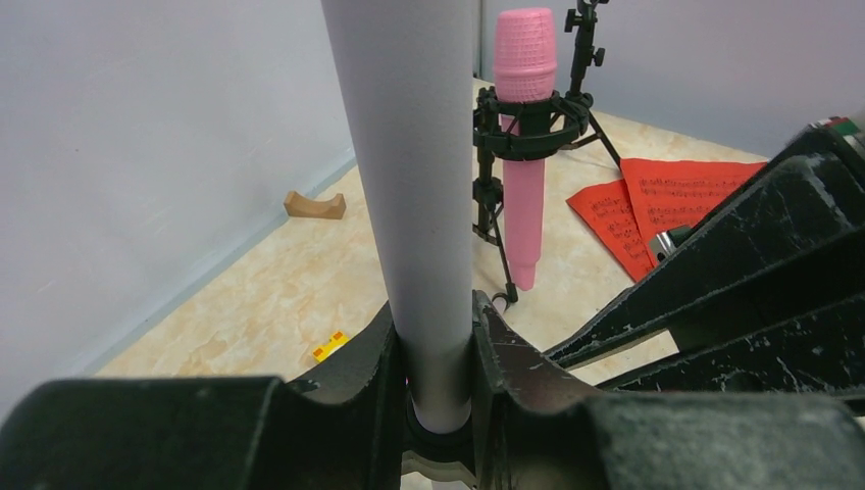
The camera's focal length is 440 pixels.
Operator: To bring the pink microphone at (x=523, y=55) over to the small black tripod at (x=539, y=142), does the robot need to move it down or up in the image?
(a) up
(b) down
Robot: b
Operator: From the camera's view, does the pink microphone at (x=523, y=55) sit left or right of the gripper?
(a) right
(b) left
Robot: a
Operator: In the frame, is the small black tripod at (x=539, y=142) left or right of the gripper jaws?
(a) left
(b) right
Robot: b
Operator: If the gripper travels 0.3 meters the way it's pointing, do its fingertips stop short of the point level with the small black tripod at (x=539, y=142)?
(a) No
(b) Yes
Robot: a
